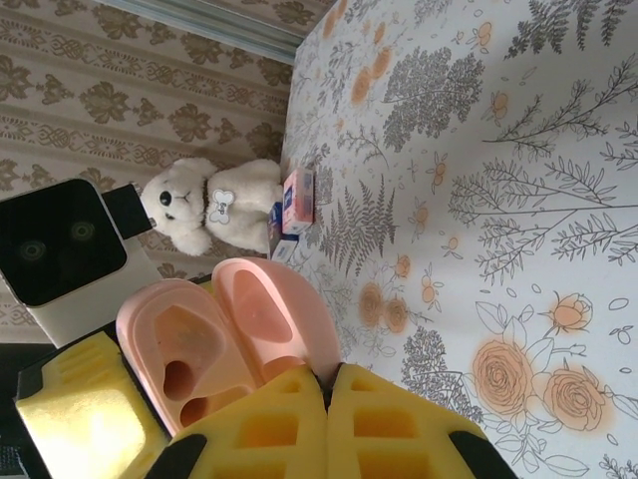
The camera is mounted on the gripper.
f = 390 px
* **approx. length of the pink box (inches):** 3.4
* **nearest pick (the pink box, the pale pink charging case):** pale pink charging case
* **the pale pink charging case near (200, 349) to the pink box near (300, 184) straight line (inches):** 16.6
